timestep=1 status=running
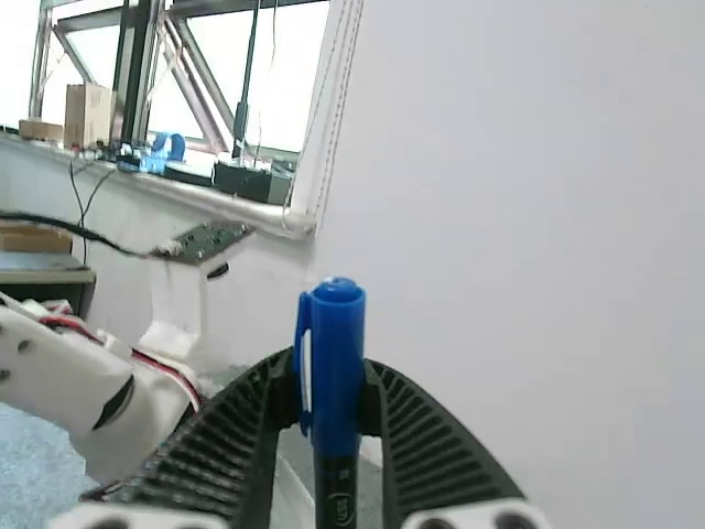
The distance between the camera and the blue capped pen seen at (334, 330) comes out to 0.11 m.
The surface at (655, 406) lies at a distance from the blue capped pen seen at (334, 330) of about 0.43 m.
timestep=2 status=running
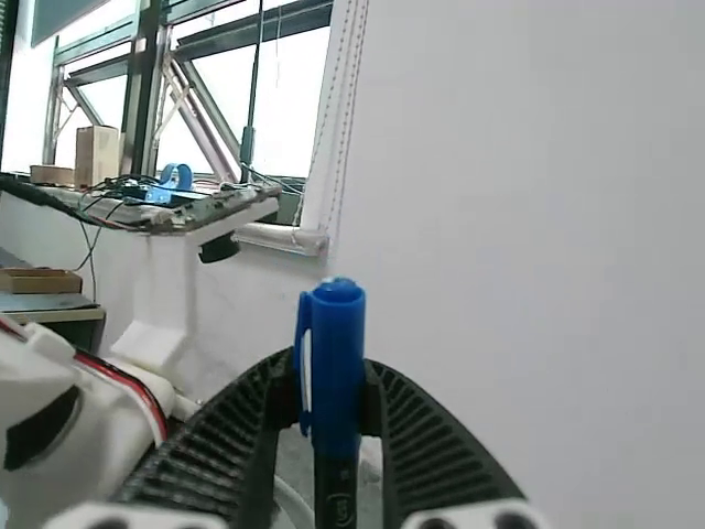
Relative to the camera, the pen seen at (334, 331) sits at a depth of 0.11 m.
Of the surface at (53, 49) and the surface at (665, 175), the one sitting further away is the surface at (53, 49).
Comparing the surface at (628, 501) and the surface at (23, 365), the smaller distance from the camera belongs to the surface at (23, 365).
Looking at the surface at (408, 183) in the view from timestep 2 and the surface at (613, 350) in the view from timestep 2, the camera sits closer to the surface at (613, 350) in the view from timestep 2.
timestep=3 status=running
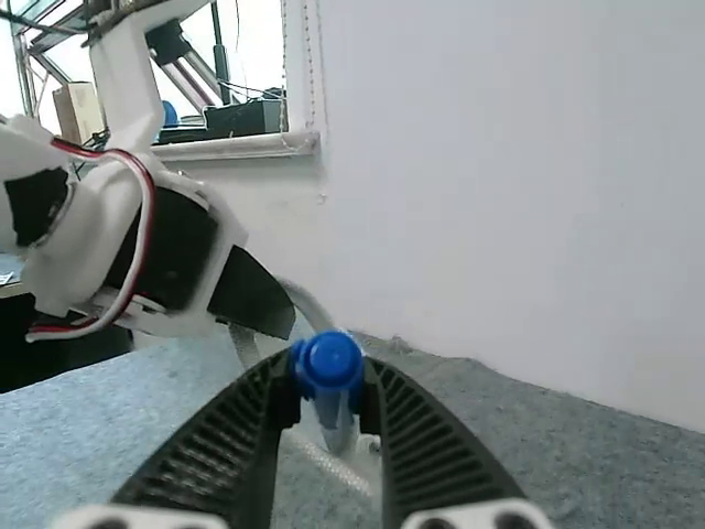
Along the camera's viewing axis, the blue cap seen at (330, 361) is 0.11 m out.
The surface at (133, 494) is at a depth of 0.08 m.
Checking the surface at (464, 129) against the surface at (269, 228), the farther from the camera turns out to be the surface at (269, 228).
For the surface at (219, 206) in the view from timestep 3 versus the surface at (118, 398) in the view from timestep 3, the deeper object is the surface at (118, 398) in the view from timestep 3.
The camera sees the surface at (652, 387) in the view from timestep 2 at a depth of 0.40 m.
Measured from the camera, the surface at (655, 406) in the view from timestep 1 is 0.44 m away.
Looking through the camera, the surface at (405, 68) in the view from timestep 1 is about 0.63 m away.
